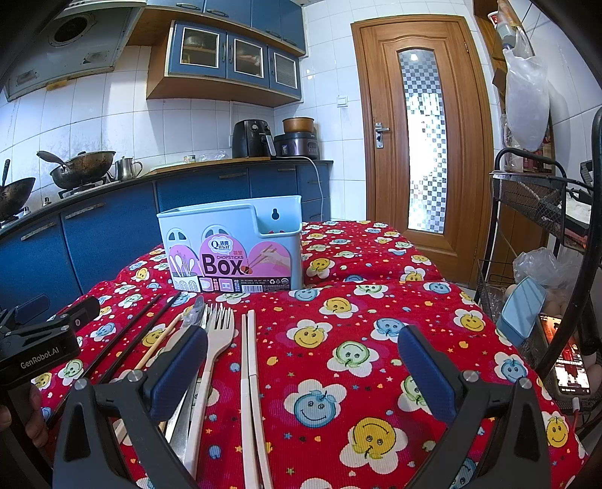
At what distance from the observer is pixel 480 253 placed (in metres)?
1.16

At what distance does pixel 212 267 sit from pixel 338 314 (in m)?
0.16

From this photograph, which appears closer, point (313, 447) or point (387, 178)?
point (313, 447)

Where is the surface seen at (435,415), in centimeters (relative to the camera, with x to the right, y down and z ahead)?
(5.0, 5.7, 6.1)

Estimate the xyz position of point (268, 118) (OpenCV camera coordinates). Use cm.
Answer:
(-27.3, -119.0, 164.2)

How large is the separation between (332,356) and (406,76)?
1668mm

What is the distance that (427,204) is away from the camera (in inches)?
51.14

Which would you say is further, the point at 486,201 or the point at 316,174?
the point at 316,174

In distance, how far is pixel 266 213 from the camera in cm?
30.6

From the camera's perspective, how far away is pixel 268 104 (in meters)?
1.53

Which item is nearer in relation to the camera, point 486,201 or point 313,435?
point 313,435

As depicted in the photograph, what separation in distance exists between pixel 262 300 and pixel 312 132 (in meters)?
1.54

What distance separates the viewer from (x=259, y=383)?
0.15 m

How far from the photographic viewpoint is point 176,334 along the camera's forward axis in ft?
0.60

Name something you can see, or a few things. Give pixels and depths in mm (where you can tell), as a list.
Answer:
- cream fork [216, 339]: 187 mm
- lit phone [568, 361]
- red smiley tablecloth [358, 339]: 183 mm
- black wire rack [542, 211]
- wooden door [418, 132]: 1155 mm

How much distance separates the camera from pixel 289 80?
4.357 feet

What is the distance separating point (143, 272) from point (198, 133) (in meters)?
1.26

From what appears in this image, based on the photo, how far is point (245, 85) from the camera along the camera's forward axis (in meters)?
1.08
